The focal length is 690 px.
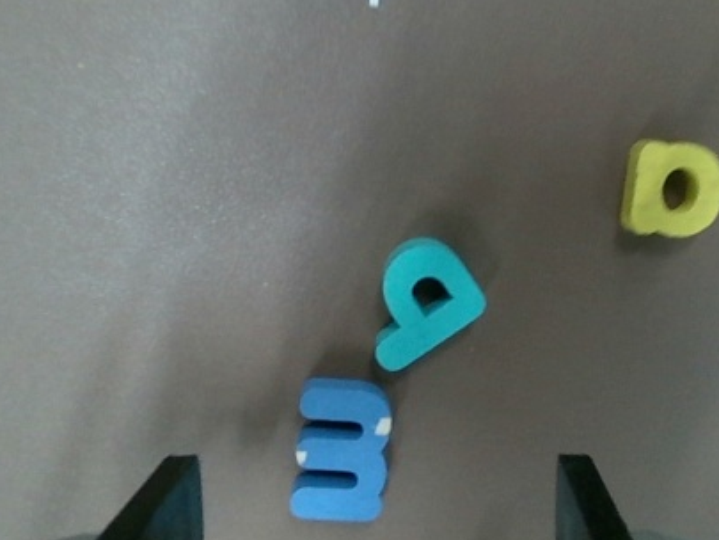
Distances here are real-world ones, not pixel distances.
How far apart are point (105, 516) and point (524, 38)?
166mm

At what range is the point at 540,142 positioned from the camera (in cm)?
17.3

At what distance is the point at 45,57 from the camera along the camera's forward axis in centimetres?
16.7

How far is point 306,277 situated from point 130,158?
0.05 m

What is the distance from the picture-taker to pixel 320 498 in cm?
18.5

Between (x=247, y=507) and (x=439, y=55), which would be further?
(x=247, y=507)

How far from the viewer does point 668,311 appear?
183mm

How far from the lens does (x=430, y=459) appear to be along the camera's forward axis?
191mm

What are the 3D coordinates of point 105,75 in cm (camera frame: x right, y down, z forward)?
(-6.1, -4.7, 16.8)

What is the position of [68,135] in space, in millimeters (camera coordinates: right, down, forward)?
(-70, -33, 171)

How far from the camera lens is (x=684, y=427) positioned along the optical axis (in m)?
0.19

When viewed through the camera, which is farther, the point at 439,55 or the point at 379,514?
the point at 379,514

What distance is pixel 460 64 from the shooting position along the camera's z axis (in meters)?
0.17

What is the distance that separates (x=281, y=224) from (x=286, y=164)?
15mm

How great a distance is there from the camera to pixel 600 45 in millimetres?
167

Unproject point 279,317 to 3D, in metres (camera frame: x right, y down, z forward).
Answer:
(-0.020, 0.012, 0.182)

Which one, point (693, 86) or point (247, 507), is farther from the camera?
point (247, 507)

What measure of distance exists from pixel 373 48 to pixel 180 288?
78mm

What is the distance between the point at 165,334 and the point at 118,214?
0.03 m

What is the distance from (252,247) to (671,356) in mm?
117

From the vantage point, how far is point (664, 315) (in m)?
0.18
